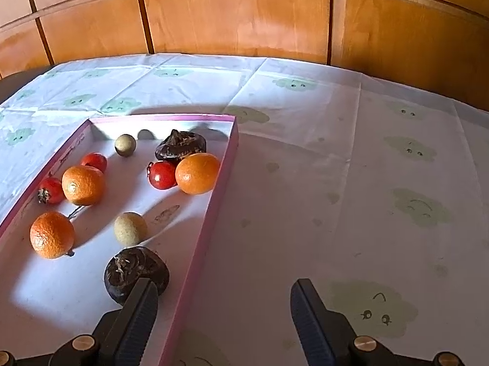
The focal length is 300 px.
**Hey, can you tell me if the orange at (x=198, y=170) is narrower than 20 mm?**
No

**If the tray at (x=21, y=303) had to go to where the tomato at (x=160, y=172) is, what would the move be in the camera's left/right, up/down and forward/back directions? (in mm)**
111 mm right; 108 mm up; 59 mm forward

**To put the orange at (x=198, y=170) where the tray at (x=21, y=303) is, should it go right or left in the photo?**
Left

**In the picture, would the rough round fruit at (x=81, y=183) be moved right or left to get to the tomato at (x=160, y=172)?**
Right

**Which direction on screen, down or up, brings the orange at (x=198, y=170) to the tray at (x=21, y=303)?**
Down

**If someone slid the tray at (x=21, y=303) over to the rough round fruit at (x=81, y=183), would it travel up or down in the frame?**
Up

